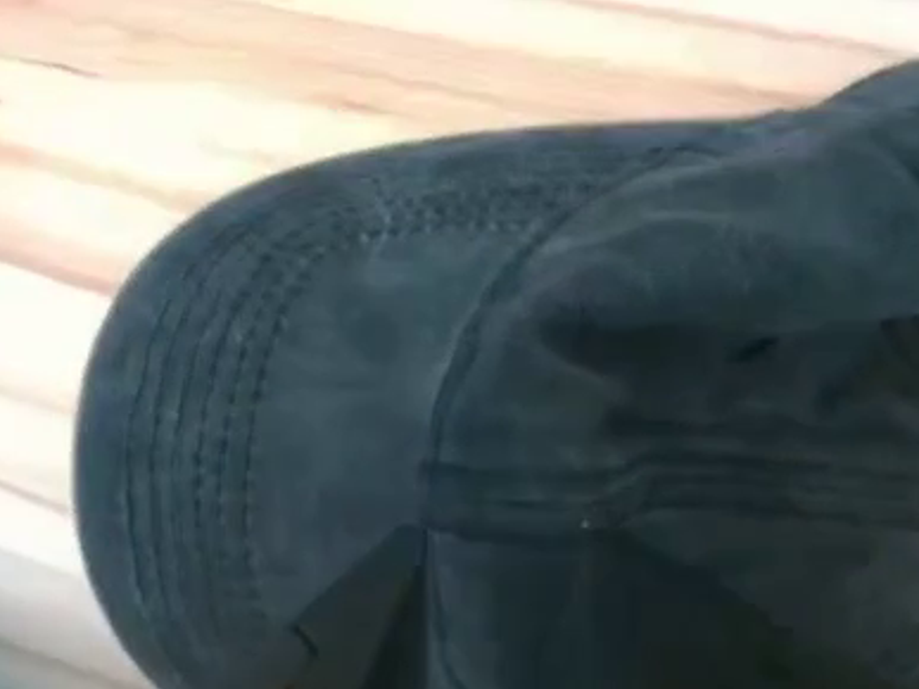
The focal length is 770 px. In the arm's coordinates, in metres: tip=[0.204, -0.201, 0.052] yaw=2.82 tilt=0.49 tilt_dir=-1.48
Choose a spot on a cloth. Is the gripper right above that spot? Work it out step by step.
Cloth: pixel (628, 350)
Going straight down, the gripper lands at: (538, 543)
Gap right in the image ~ 0.015 m
Gap up in the image ~ 0.034 m
Image right, in the arm's axes = (cos(yaw), sin(yaw)) = (cos(2.82), sin(2.82)) = (-0.949, 0.316)
Image up, in the arm's axes = (-sin(yaw), cos(yaw)) = (-0.316, -0.949)
Move = gap right * image right + gap up * image up = 0.015 * (-0.949, 0.316) + 0.034 * (-0.316, -0.949) = (-0.025, -0.028) m
New position = tip + move = (0.204, -0.201) + (-0.025, -0.028) = (0.179, -0.229) m
Distance to move = sqrt((-0.025)**2 + (-0.028)**2) = 0.038 m
Lined up (within 0.02 m)? 0.038 >= 0.02, so no
